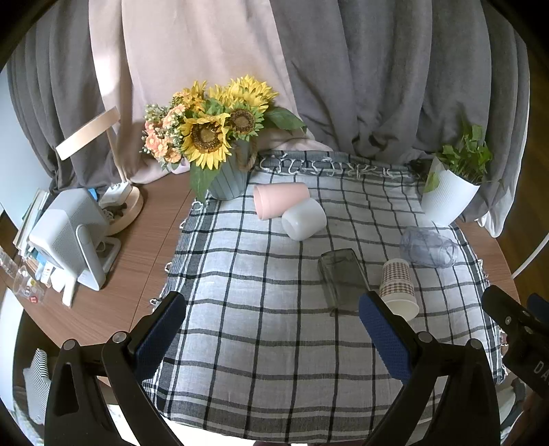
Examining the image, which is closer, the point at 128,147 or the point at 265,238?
the point at 265,238

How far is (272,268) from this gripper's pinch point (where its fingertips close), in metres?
0.241

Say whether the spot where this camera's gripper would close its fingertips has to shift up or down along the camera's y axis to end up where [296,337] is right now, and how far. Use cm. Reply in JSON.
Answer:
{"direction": "down", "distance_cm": 12.4}

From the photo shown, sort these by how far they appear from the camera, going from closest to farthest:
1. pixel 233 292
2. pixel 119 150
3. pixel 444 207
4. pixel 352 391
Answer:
pixel 352 391
pixel 233 292
pixel 444 207
pixel 119 150

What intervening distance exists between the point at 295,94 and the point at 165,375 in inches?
26.77

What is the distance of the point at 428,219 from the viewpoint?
436 mm

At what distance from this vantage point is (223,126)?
0.933 feet

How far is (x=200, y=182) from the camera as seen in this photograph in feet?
1.167

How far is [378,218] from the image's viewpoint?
0.445 m

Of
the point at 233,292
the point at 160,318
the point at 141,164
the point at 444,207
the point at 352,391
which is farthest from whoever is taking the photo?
the point at 141,164

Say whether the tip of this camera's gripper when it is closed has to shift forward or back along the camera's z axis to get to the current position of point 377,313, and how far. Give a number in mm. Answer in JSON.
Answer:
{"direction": "back", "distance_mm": 44}

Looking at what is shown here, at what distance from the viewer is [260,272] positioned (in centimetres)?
36.6

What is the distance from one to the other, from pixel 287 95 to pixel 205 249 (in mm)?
406

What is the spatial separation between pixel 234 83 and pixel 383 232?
44.3 cm

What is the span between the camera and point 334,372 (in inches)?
9.80

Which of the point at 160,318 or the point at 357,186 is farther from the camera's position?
the point at 357,186

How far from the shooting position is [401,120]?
373mm

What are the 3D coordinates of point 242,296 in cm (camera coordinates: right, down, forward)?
(-5.0, 10.7, 33.8)

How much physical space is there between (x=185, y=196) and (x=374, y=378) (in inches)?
23.00

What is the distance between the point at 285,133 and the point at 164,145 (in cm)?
34.6

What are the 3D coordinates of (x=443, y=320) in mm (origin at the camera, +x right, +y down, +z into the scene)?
(320, 166, 269)

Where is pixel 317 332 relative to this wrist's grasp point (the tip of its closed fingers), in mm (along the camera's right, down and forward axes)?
(69, 119, 163)

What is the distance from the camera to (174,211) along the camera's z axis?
492mm

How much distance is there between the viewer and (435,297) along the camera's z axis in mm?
303

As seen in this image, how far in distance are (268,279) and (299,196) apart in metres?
0.176

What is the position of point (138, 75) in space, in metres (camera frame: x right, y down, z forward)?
(-0.331, -0.387, 0.330)
